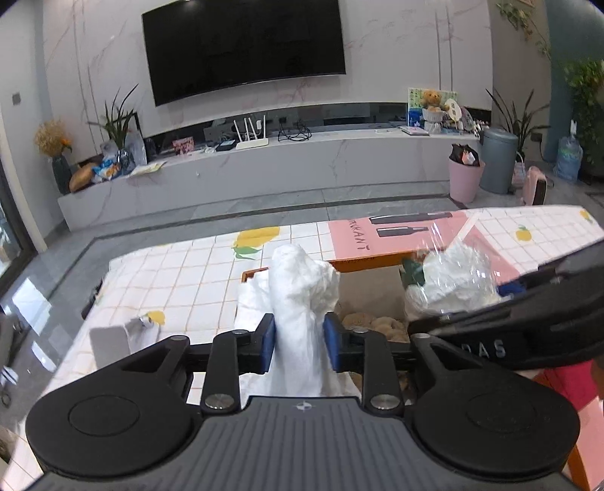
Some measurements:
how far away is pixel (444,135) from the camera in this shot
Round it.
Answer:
I'd say 1.50 m.
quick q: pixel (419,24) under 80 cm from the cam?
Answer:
No.
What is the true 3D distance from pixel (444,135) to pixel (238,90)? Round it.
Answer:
~1.31 m
